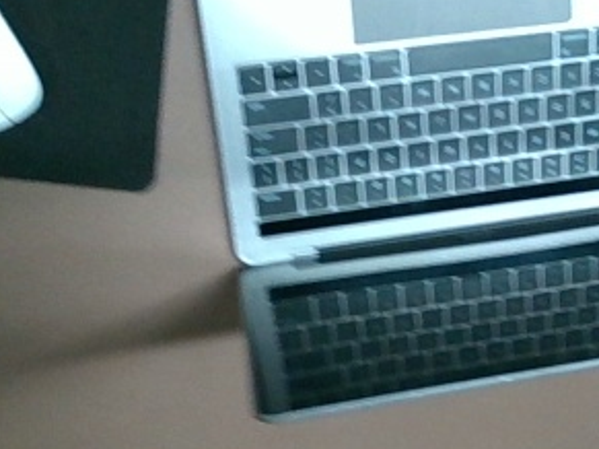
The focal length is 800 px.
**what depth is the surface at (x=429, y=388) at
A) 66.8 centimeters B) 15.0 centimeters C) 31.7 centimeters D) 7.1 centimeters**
C

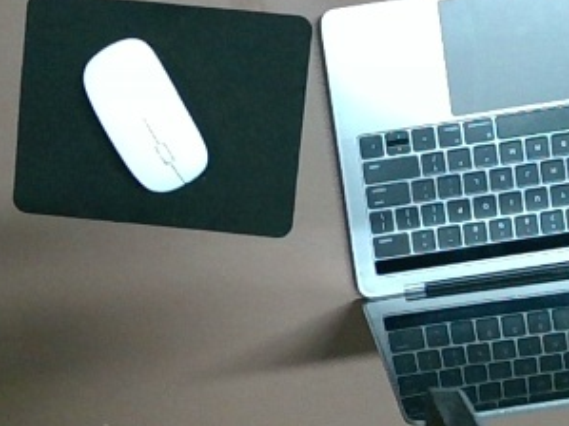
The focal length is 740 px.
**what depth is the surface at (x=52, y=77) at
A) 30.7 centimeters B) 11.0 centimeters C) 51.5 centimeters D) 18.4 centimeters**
C

